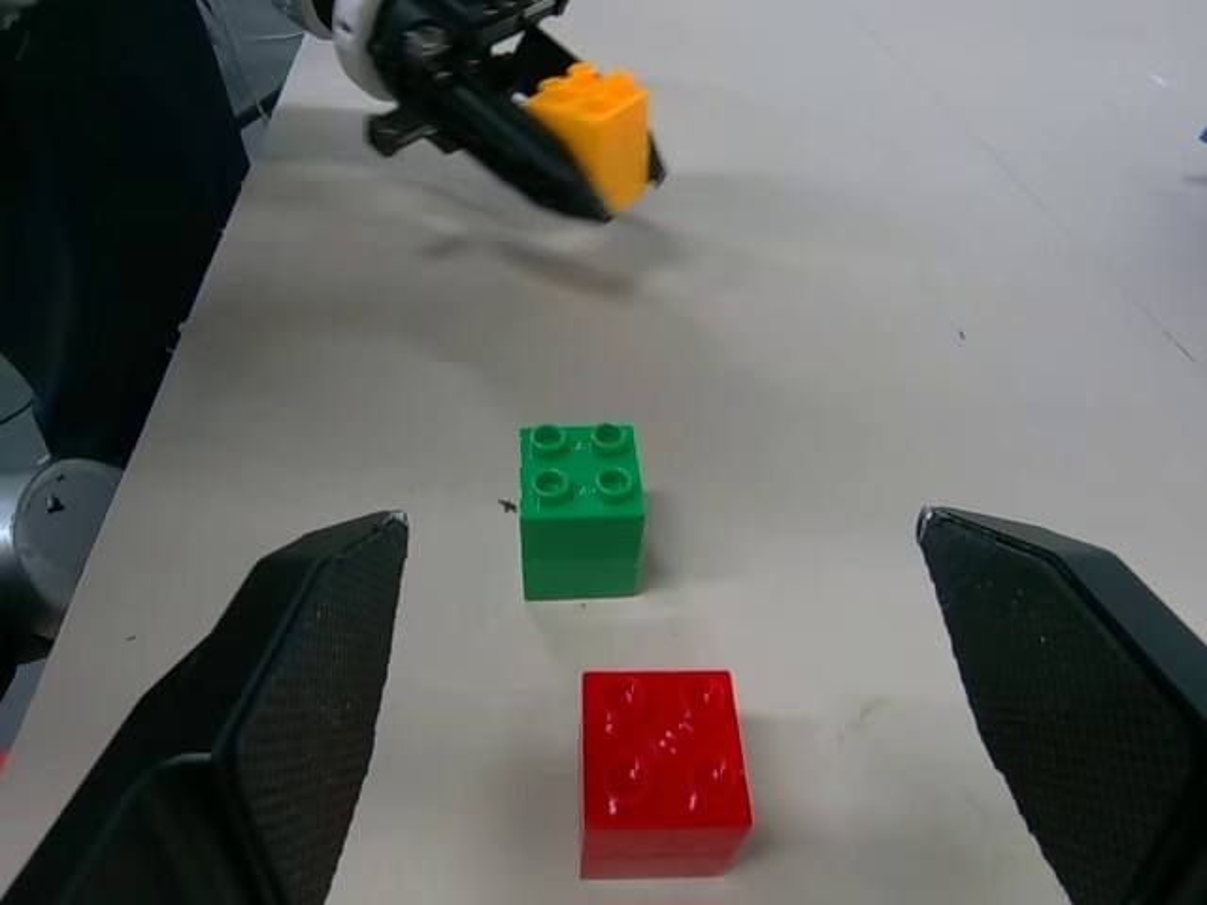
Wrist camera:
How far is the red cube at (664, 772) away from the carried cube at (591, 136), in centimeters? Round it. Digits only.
21
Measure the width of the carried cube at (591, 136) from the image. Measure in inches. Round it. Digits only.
2
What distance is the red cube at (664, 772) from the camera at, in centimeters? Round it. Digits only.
14
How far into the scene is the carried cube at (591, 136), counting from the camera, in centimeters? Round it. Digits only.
26
